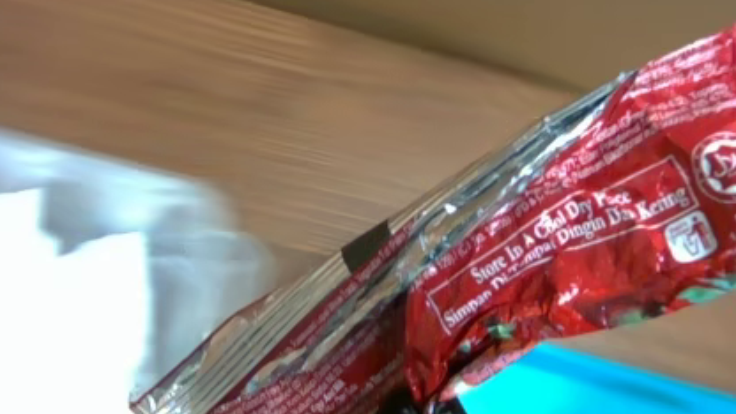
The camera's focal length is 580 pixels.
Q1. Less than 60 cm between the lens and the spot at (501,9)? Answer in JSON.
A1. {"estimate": true}

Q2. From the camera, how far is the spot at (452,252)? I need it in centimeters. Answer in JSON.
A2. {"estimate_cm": 9.0}

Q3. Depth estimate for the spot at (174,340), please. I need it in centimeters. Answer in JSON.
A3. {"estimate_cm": 33.8}

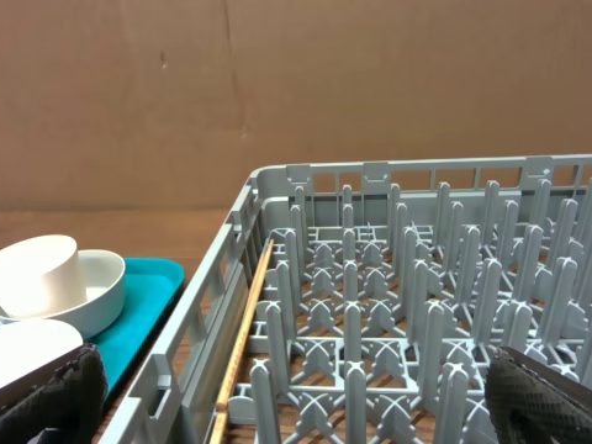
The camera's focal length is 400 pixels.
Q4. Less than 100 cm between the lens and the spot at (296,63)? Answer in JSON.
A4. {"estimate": true}

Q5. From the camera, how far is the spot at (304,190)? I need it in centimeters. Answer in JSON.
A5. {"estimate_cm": 49.2}

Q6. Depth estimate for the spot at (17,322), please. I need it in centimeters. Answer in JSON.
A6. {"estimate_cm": 32.7}

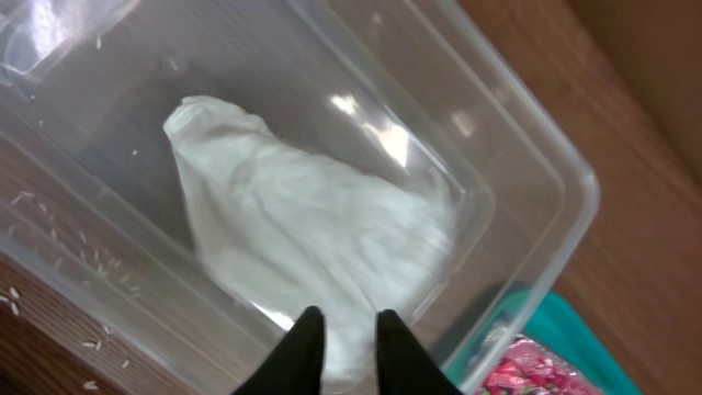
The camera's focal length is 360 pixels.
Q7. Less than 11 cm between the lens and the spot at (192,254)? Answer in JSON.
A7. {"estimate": false}

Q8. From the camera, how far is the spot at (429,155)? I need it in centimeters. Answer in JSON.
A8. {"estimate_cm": 26.2}

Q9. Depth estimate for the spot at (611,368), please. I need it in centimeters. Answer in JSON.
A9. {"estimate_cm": 29.4}

